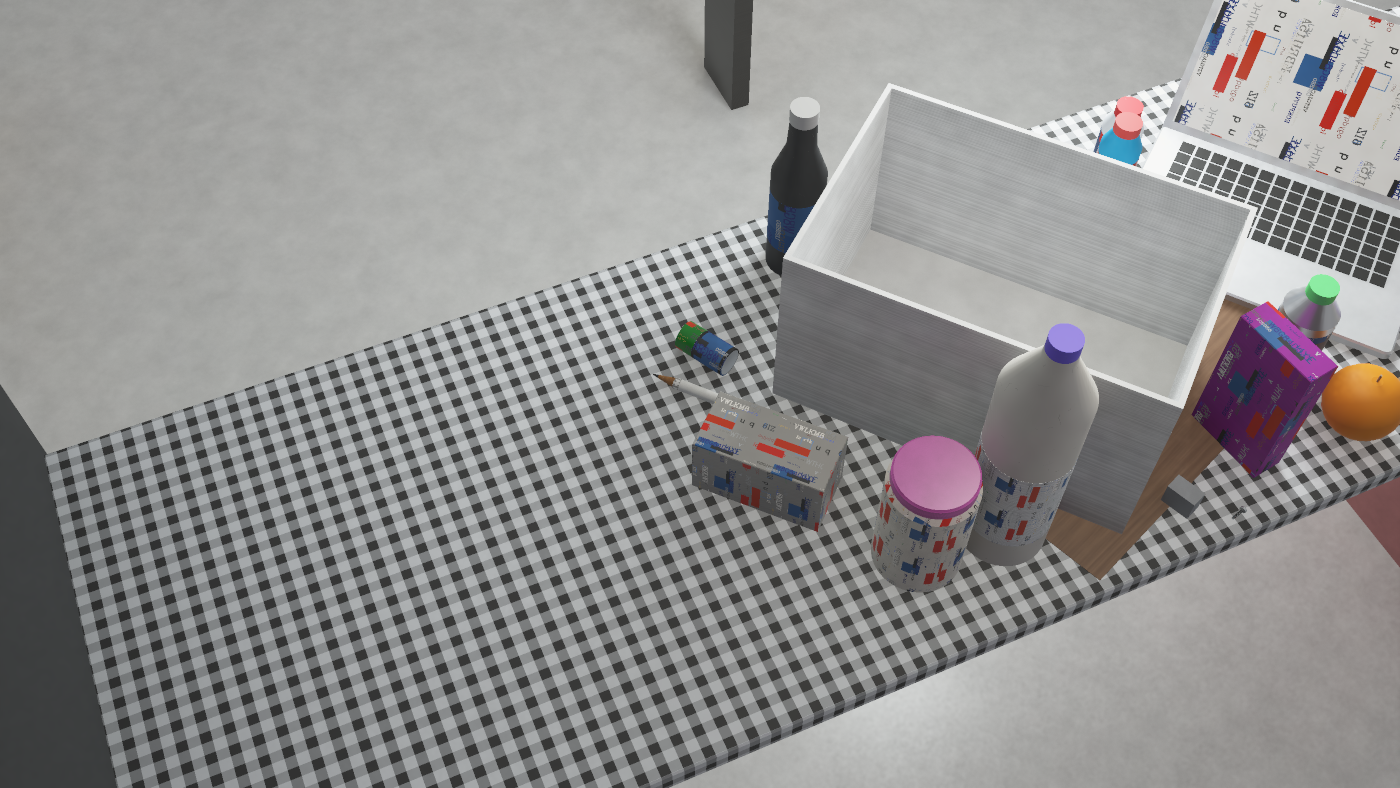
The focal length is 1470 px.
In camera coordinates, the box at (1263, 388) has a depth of 4.6 feet.
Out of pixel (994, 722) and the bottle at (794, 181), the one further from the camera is pixel (994, 722).
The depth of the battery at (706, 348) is 5.1 feet.
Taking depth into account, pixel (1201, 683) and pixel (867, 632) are 4.0 feet apart.
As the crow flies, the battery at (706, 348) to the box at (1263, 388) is 1.8 feet.
